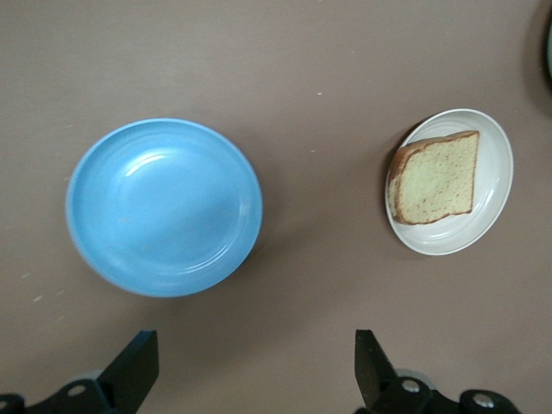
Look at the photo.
Confirm or deny: the blue plate seen at x=165, y=207 is wider than 10 cm. (yes/no)

yes

Work out whether the blue plate seen at x=165, y=207 or the beige plate seen at x=496, y=164 is the more distant one.

the beige plate

Compute the depth of the bread seen at x=436, y=177 in camera coordinates. Use cm.

42.4 cm

